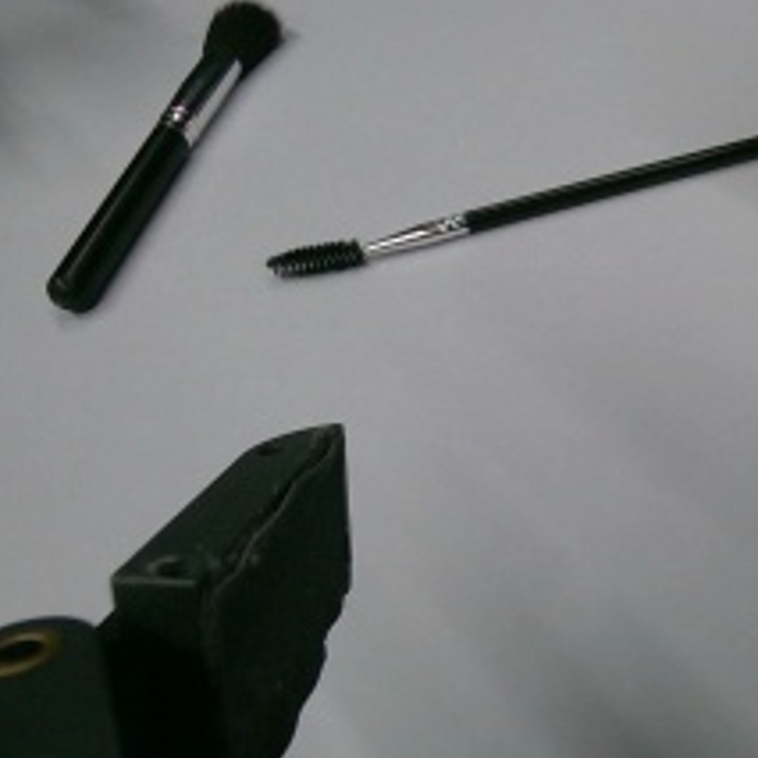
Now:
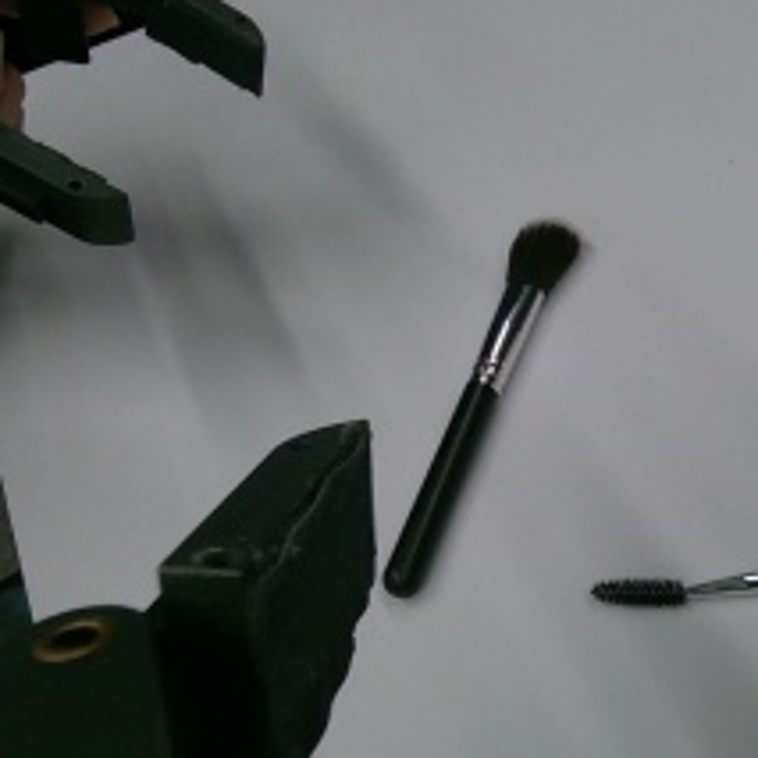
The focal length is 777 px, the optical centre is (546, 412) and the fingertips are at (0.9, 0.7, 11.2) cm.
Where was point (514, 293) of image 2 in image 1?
[211, 58]
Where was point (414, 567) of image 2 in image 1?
[82, 277]
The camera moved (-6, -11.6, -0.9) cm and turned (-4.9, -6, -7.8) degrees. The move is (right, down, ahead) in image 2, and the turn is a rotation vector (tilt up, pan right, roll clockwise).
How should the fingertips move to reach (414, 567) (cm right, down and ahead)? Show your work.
In image 1: (82, 277)
Lens distortion: small
With the camera's turn undone = (82, 277) rotated by (4.9, 6, 7.8) degrees = (203, 162)
Parallax in y = 162 − 567 = -405 px
Pixels from centre = 162 − 412 = -250 px
Depth = (focal length × move down − pixels from centre × move ahead) ÷ parallax = (777 × (-11.6) − (-250) × (-0.9)) ÷ (-405) = (-9013.2 − 225) ÷ (-405) = -9238.2 ÷ (-405) = 22.8 cm
Right of the camera = (x − centre x) × depth ÷ focal length = (414 − 546) × 22.8 ÷ 777 = -3.9 cm
Down from the camera = (y − centre y) × depth ÷ focal length = (567 − 412) × 22.8 ÷ 777 = 4.5 cm
From the fingertips = (right, down, depth) − fingertips = (-3.9, 4.5, 22.8) − (0.9, 0.7, 11.2) = (-4.8, 3.8, 11.6) cm
Between the fingers? no
